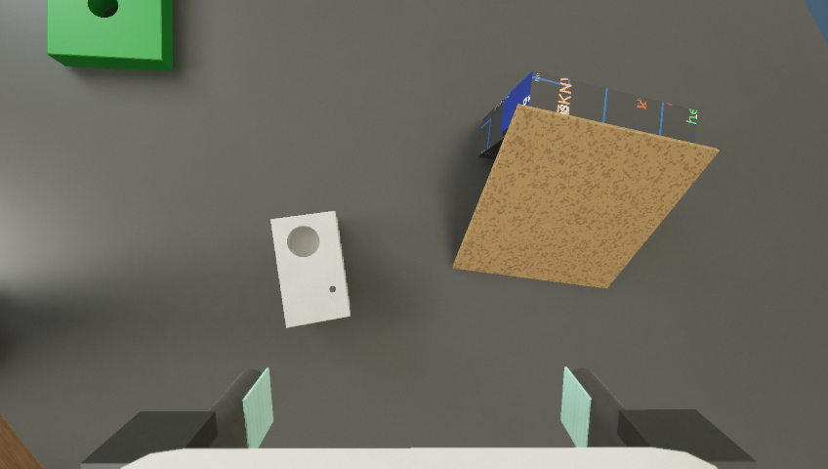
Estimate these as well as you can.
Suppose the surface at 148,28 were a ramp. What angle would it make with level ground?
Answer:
Around 0°
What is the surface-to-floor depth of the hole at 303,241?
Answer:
Around 1.1 centimetres
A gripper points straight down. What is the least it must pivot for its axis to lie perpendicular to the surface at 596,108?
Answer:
Around 0°
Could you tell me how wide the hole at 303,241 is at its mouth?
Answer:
Around 1.9 centimetres
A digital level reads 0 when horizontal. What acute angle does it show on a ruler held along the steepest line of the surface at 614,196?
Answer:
Around 42°
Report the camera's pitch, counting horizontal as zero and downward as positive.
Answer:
Around 79°
